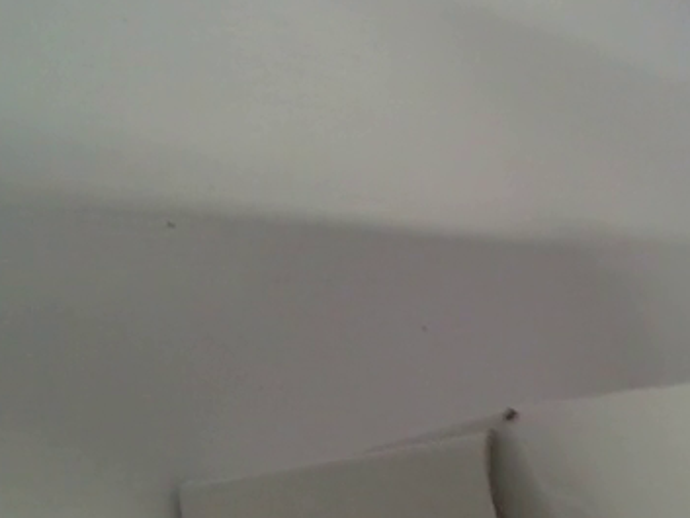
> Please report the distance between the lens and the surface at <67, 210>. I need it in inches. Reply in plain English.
Its depth is about 7.3in.
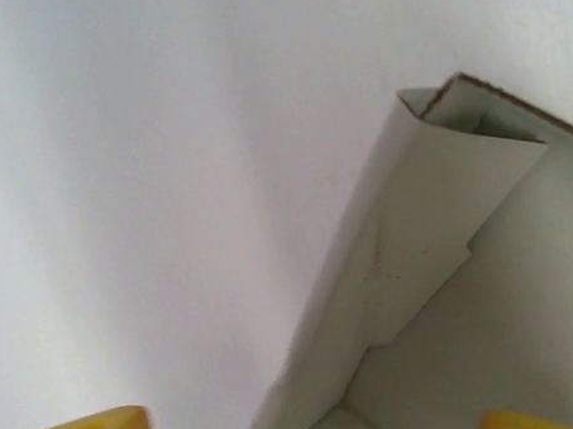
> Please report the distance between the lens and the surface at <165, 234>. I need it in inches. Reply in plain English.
Its depth is about 7.1in.
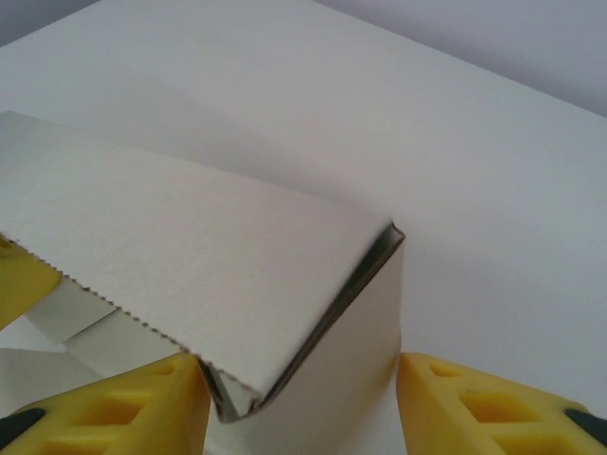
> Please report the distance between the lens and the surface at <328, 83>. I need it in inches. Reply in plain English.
Its depth is about 17.5in.
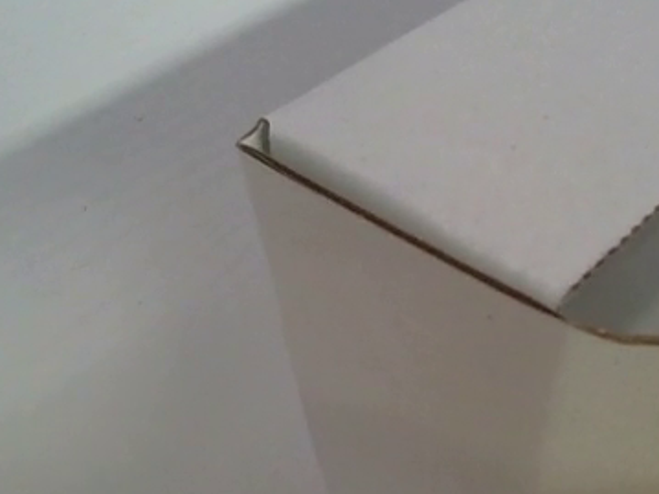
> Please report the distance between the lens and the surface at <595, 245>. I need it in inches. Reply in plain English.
Its depth is about 2.4in.
